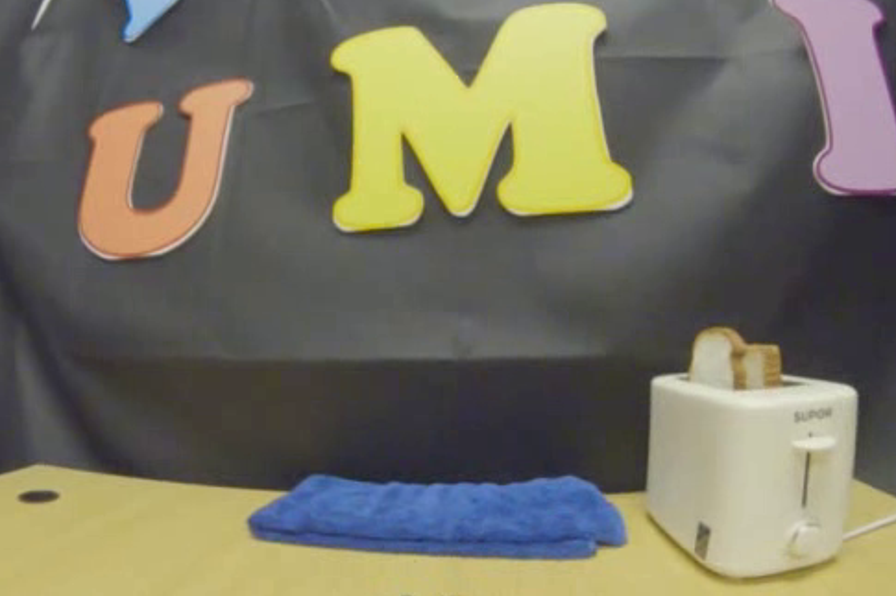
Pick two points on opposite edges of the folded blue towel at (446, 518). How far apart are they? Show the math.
Actual size ≈ 36.7 cm
Opposite edges: (250, 518), (621, 518)
Size in the image = 621 - 250 = 371 px
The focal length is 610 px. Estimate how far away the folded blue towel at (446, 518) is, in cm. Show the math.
Distance from the camera = focal length · actual size / size in the image = 610 · 36.7 / 371 = 60.3 cm
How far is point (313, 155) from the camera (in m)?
0.748
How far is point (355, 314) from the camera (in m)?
0.730
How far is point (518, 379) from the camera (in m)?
0.689
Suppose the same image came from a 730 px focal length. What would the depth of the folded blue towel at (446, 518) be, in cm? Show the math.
Distance from the camera = focal length · actual size / size in the image = 730 · 36.7 / 371 = 72.2 cm
